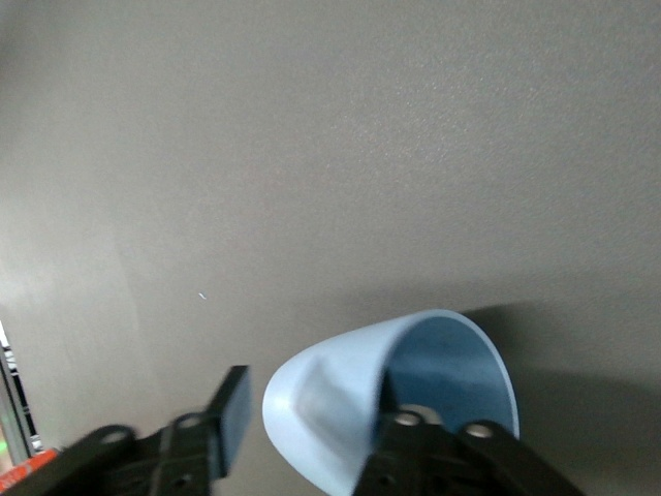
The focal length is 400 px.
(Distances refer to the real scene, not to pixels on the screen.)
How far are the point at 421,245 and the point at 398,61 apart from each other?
8.3 centimetres

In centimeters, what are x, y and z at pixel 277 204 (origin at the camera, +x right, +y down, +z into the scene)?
(-3.4, -3.0, 24.5)

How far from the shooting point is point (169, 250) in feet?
1.122

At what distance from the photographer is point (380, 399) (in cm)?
13.2

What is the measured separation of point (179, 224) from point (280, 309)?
12.4 centimetres

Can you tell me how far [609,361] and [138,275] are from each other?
0.385 metres

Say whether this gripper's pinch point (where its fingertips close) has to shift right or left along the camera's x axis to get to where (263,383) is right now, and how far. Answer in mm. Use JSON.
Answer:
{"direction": "left", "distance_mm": 41}

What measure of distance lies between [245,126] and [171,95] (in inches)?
3.41

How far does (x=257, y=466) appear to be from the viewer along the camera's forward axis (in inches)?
12.71

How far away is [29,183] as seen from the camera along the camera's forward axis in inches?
22.29

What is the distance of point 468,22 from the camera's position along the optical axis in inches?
6.09

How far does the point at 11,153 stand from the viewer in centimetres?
59.5

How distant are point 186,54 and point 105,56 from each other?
0.127m

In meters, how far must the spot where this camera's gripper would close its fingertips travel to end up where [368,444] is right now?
0.041

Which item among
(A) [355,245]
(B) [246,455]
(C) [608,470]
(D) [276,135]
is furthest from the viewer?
(B) [246,455]

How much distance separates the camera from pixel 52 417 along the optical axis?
80.6cm

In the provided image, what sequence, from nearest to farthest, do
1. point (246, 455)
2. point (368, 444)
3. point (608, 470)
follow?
1. point (368, 444)
2. point (608, 470)
3. point (246, 455)

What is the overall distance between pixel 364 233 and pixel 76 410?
2.269 feet

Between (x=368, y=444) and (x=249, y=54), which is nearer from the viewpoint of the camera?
(x=368, y=444)

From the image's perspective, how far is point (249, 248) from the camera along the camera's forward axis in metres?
0.272

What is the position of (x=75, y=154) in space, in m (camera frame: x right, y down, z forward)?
(-0.282, -0.107, 0.433)

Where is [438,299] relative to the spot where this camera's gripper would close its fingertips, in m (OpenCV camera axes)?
(0.059, -0.040, 0.023)

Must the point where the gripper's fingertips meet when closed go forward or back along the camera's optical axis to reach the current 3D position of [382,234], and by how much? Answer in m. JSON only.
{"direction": "forward", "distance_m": 0.036}

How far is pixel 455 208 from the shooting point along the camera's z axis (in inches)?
6.82

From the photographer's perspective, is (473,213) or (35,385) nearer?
(473,213)

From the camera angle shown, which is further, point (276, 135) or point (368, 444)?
point (276, 135)

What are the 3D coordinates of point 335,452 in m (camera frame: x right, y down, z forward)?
(0.000, 0.070, 0.139)
